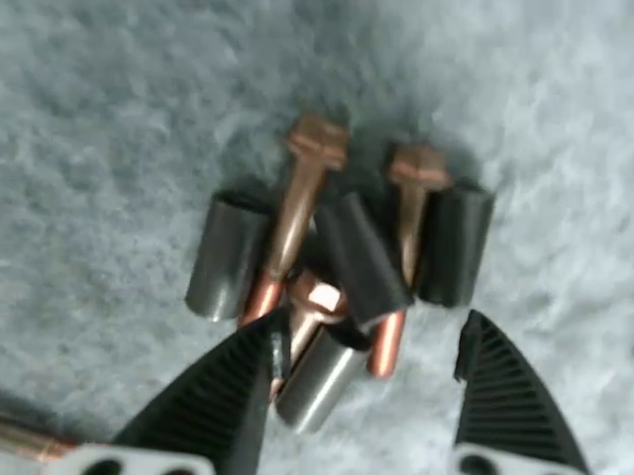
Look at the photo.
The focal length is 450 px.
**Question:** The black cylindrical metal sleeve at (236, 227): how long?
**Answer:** The object referred to as the black cylindrical metal sleeve at (236, 227) is roughly 3.9cm long.

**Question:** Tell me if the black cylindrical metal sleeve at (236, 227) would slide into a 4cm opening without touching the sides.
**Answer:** yes

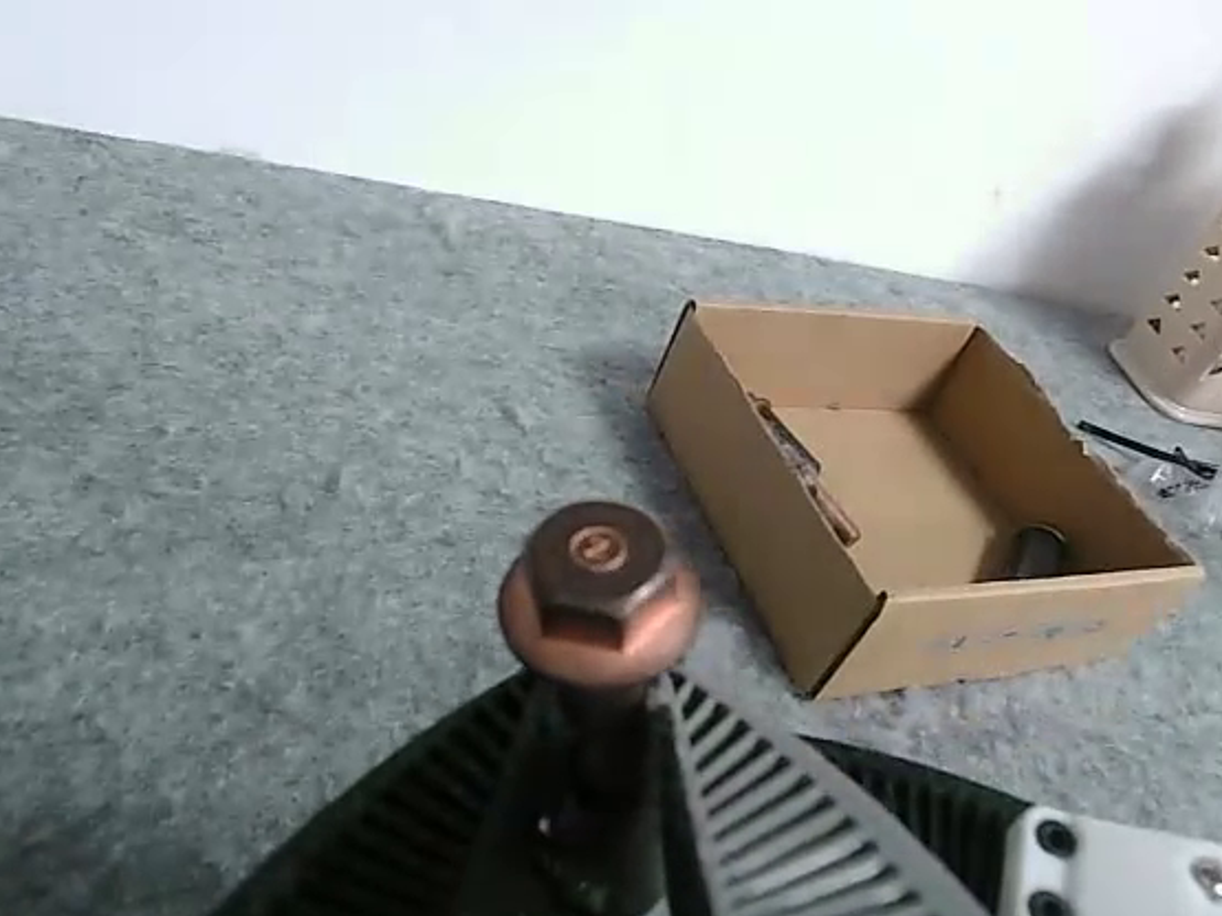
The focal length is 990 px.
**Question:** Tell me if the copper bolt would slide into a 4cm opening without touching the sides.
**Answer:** yes

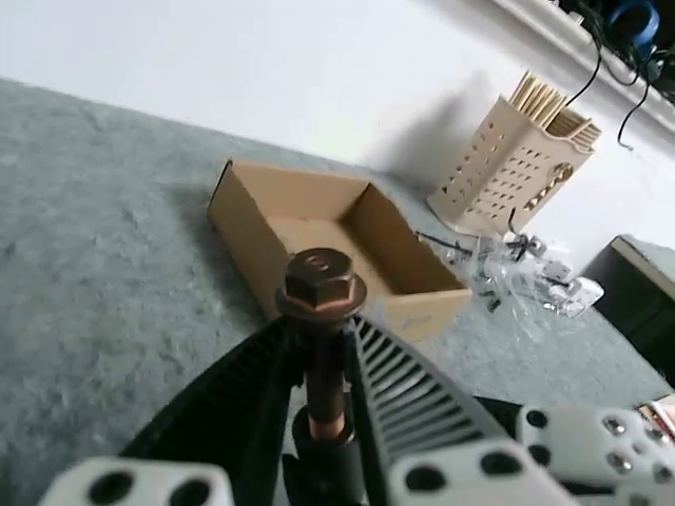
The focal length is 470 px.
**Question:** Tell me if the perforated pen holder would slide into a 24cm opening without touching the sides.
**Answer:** yes

